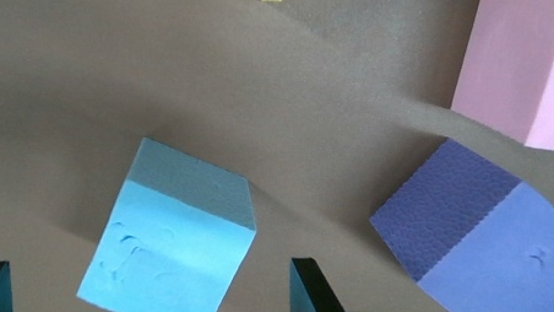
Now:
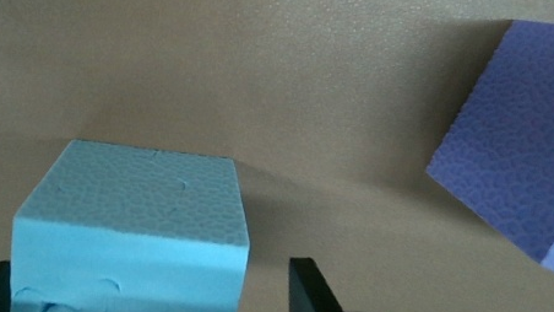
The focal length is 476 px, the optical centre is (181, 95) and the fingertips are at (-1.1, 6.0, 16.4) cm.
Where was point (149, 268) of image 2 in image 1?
[194, 229]
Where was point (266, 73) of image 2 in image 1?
[284, 128]
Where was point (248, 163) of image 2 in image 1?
[255, 184]
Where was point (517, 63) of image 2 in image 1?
[442, 166]
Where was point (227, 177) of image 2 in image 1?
[243, 189]
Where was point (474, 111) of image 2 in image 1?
[409, 188]
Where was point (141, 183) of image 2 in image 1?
[192, 178]
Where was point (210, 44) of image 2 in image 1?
[253, 100]
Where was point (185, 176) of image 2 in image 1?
[218, 181]
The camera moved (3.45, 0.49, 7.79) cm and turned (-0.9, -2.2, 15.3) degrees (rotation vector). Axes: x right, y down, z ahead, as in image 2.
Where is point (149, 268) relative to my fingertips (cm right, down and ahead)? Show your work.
Same point in image 1: (194, 229)
Lens distortion: small
Corrected for the turn = (194, 229) rotated by (0.9, 2.2, -15.3) degrees = (246, 211)
Shift in x = 246 − 149 = 97 px
Pixels from centre = 246 − 181 = 65 px
Depth = (focal length × move right − pixels from centre × move ahead) ÷ shift = (476 × 3.45 − 65 × 7.79) ÷ 97 = (1642.2 − 506.35) ÷ 97 = 1135.85 ÷ 97 = 11.7 cm
Right of the camera = (x − centre x) × depth ÷ focal length = (149 − 181) × 11.7 ÷ 476 = -0.8 cm
Down from the camera = (y − centre y) × depth ÷ focal length = (268 − 95) × 11.7 ÷ 476 = 4.3 cm
From the fingertips = (right, down, depth) − fingertips = (-0.8, 4.3, 11.7) − (-1.1, 6.0, 16.4) = (0.3, -1.7, -4.7) cm
Is that point where the fingertips would close? no
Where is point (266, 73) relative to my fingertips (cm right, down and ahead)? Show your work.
Same point in image 1: (284, 128)
Lens distortion: small
Corrected for the turn = (284, 128) rotated by (0.9, 2.2, -15.3) degrees = (307, 90)
Shift in x = 307 − 266 = 41 px
Pixels from centre = 307 − 181 = 126 px
Depth = (focal length × move right − pixels from centre × move ahead) ÷ shift = (476 × 3.45 − 126 × 7.79) ÷ 41 = (1642.2 − 981.54) ÷ 41 = 660.66 ÷ 41 = 16.1 cm
Right of the camera = (x − centre x) × depth ÷ focal length = (266 − 181) × 16.1 ÷ 476 = 2.9 cm
Down from the camera = (y − centre y) × depth ÷ focal length = (73 − 95) × 16.1 ÷ 476 = -0.7 cm
From the fingertips = (right, down, depth) − fingertips = (2.9, -0.7, 16.1) − (-1.1, 6.0, 16.4) = (4.0, -6.7, -0.3) cm
Is that point where the fingertips would close? no
